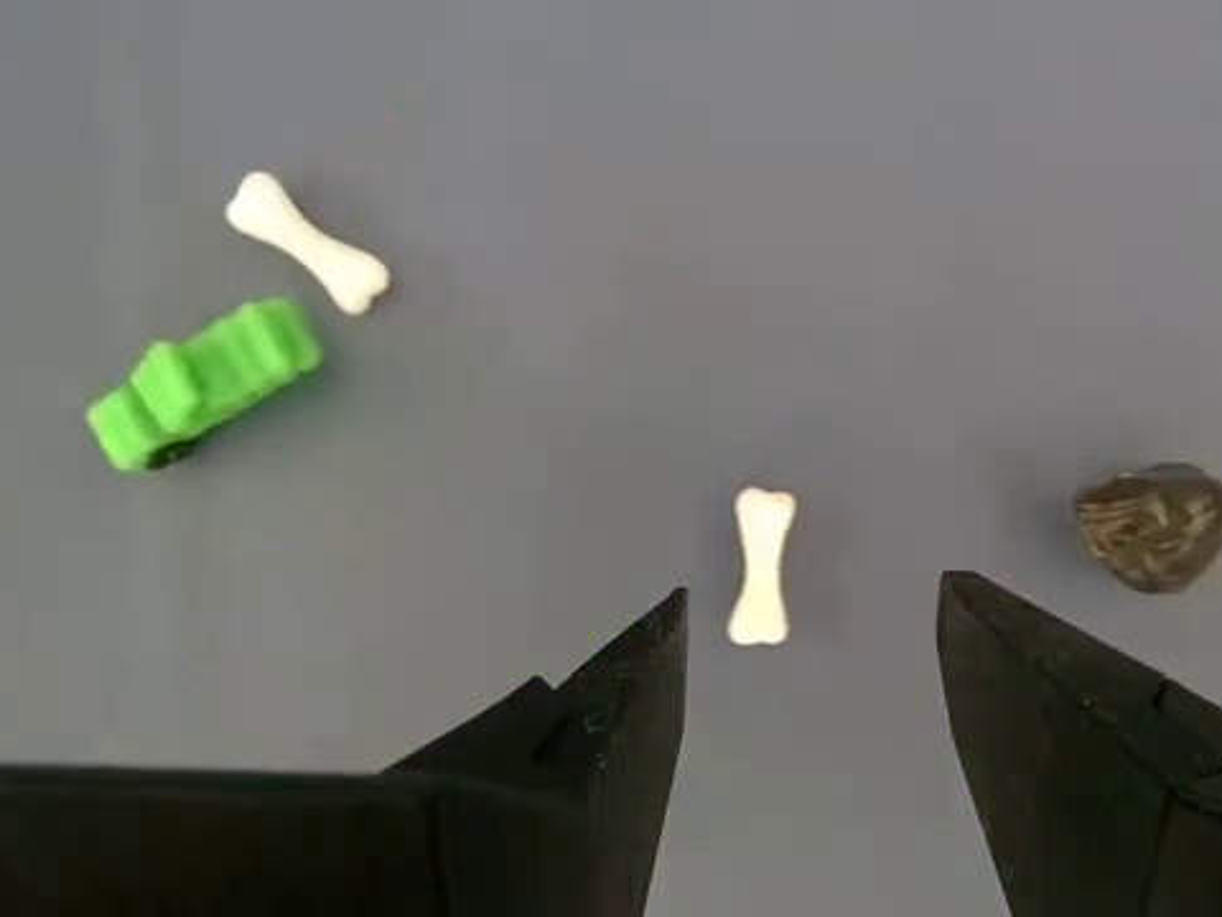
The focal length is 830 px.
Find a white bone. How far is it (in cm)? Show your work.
Location: (260, 212)
Endpoints: (237, 189), (375, 297)
Span in the image = √((375 - 237)² + (297 - 189)²) = 175 px
True span ≈ 2.6 cm
Depth = focal length × true span / span in the image = 830 × 2.6 / 175 = 12.3 cm
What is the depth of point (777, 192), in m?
0.131
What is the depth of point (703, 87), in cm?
13.0
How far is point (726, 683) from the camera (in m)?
0.136
